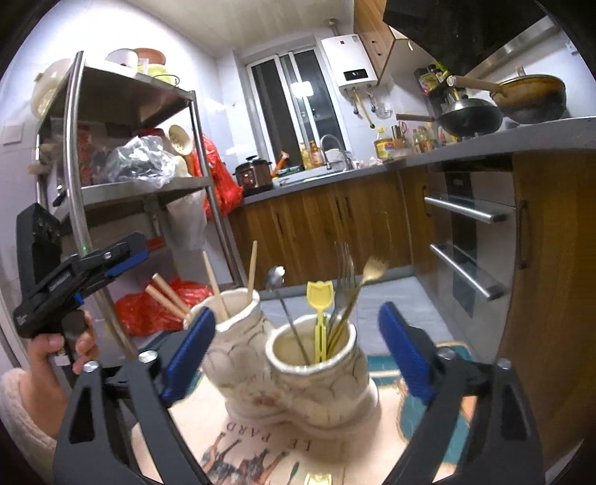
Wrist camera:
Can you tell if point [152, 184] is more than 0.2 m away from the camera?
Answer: yep
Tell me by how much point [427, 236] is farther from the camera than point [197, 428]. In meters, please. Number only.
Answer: 0.832
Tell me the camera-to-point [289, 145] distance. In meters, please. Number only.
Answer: 2.046
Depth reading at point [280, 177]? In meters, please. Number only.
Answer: 2.042
